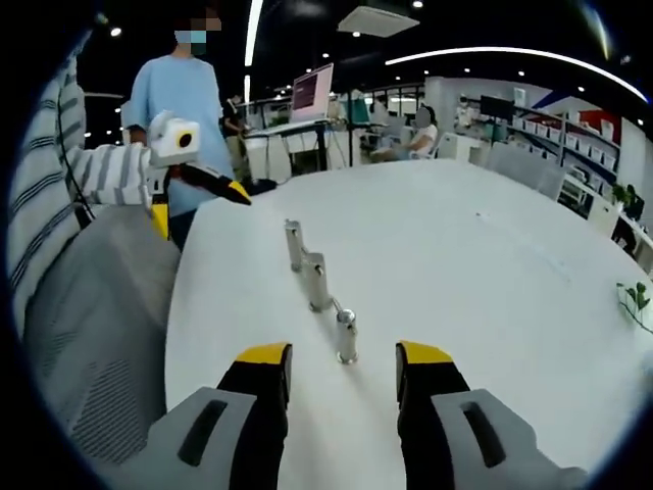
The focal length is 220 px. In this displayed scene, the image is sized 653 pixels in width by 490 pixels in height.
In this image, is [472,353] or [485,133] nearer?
[472,353]

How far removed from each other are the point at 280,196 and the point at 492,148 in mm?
1059

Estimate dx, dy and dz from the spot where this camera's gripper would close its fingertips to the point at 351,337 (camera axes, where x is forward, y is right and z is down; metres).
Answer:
(0.025, 0.006, 0.004)

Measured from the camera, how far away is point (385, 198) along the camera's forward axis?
1.561 ft

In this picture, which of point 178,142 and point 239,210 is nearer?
point 178,142

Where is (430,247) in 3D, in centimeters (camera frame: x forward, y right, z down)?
(31.1, 14.2, -0.2)

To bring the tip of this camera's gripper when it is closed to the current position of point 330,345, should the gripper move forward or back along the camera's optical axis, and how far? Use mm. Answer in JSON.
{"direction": "forward", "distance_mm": 64}

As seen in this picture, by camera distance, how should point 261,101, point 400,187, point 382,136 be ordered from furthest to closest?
point 261,101 > point 382,136 > point 400,187

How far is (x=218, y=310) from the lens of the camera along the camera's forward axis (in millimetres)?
225

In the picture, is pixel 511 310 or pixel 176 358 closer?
pixel 176 358

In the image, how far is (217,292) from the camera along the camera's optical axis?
0.250 metres

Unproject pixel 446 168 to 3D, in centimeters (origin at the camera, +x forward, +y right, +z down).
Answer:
(73.7, 43.1, -31.6)

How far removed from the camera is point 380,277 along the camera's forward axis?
0.867 ft

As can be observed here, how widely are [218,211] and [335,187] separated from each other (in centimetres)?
30.9

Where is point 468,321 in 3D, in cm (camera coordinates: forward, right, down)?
(19.5, 14.3, 7.9)

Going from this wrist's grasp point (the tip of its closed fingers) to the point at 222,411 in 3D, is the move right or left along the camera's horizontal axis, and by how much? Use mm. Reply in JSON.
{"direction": "left", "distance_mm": 42}

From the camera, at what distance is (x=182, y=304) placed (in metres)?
0.229

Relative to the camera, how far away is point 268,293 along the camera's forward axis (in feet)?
0.817

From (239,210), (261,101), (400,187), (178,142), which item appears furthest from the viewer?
(261,101)

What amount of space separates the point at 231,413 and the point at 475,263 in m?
0.326

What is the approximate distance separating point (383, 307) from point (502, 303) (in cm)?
15.6

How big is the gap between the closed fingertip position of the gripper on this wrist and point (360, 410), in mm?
68

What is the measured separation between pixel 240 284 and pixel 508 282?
1.219 feet

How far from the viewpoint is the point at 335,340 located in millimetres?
194

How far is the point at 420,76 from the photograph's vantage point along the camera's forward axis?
406.8 centimetres

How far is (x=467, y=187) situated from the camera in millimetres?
557

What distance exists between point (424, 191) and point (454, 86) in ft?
18.754
